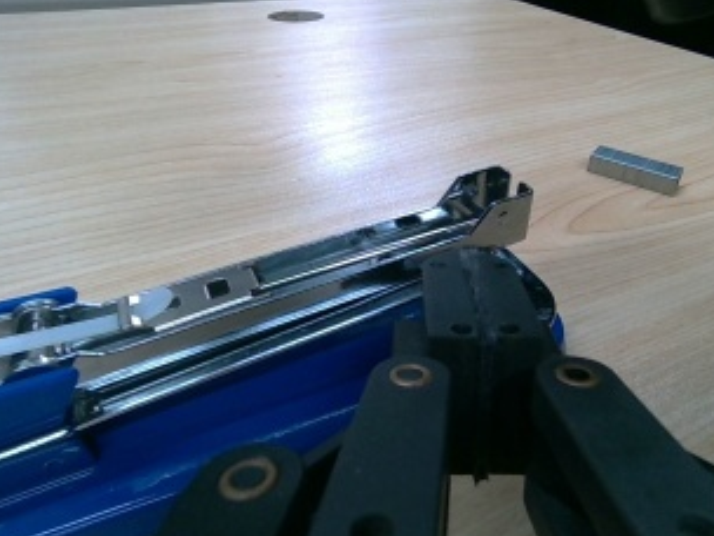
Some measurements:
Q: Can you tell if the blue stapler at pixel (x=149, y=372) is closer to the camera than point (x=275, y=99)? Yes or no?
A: yes
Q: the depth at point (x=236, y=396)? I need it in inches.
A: 3.8 in
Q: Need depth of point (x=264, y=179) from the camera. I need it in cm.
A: 21.1 cm
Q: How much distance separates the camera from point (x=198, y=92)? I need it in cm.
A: 29.7 cm
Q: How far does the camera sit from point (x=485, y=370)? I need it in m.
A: 0.074 m
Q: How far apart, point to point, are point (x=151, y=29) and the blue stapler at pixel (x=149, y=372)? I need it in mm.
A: 403 mm
